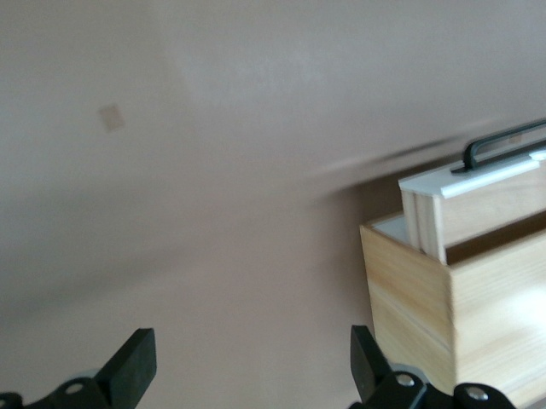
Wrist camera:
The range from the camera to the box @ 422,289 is 0.44 metres.
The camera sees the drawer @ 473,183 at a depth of 0.37 metres.
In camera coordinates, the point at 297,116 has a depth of 0.49 metres.
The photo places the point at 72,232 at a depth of 0.44 metres.
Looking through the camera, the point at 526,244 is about 0.40 metres away.
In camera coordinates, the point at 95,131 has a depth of 0.42 metres.
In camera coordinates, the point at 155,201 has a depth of 0.46 metres.
